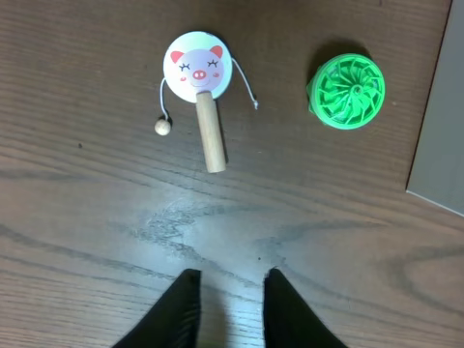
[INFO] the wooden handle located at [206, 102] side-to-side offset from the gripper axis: left: 0.6 in
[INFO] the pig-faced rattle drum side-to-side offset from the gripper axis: left: 0.7 in
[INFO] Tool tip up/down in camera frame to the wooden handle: up
